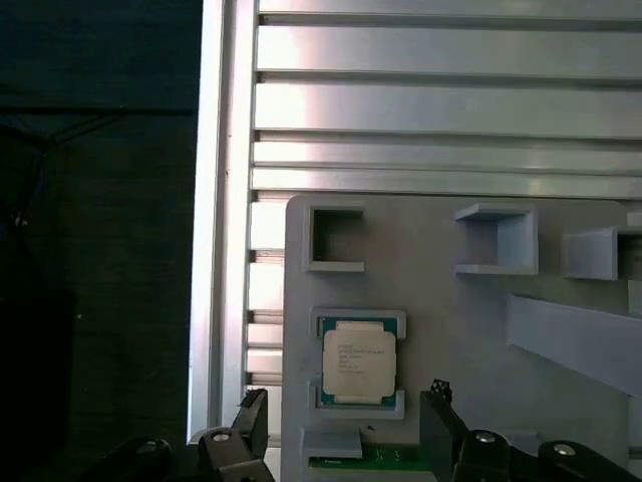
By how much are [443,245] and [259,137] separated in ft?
0.589

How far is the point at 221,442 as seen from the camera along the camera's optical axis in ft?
0.350

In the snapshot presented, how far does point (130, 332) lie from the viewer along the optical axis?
1167mm

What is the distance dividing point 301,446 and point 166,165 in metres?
1.057

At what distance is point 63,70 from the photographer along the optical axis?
120.4 centimetres

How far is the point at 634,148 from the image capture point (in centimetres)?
33.3

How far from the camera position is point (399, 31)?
34.0 centimetres

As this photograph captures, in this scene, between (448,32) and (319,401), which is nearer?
(319,401)

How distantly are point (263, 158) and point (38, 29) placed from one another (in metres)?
1.336

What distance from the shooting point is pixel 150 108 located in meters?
1.191

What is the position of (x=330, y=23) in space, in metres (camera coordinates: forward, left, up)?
(0.341, -0.009, 0.193)

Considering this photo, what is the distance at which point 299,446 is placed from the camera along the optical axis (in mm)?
317

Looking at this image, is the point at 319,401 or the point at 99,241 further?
the point at 99,241

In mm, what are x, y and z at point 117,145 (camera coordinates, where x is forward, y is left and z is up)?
(1190, 609, 306)

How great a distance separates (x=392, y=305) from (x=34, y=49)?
56.91 inches

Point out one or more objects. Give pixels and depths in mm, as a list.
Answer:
- cpu [358,363]: 288 mm

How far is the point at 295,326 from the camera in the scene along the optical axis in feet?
1.061

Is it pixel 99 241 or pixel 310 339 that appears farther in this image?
pixel 99 241
